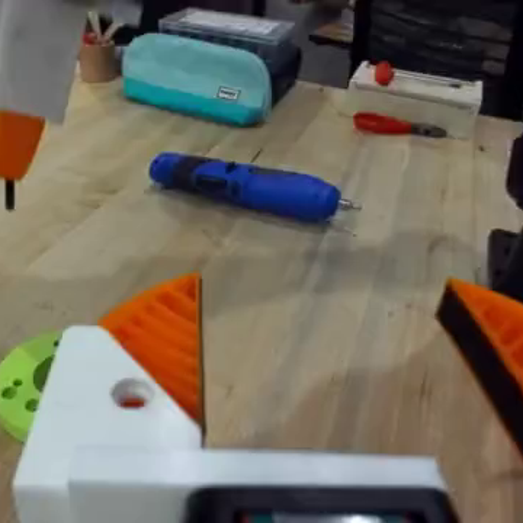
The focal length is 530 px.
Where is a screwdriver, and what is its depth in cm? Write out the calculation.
Position in the image: (244, 185)
Opposite edges: (150, 170), (353, 207)
Apparent size = sqrt((353 - 150)^2 + (207 - 170)^2) = 206 px
Physical size ≈ 22.7 cm
Depth = focal length * physical size / apparent size = 530 * 22.7 / 206 = 58.4 cm
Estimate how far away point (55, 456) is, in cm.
9.5
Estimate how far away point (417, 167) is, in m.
0.679
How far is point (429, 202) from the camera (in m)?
0.605
